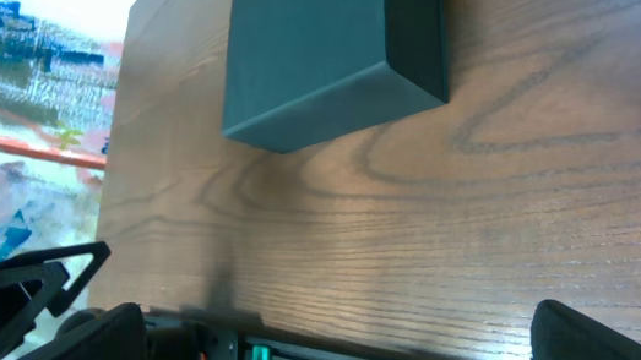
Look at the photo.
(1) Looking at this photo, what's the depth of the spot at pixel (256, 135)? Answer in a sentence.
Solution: The estimated depth of the spot at pixel (256, 135) from the camera is 38.6 centimetres.
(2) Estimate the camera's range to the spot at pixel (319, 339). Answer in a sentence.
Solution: The range from the camera to the spot at pixel (319, 339) is 36.6 centimetres.
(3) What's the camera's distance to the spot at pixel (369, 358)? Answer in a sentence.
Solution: The distance from the camera to the spot at pixel (369, 358) is 30.2 centimetres.
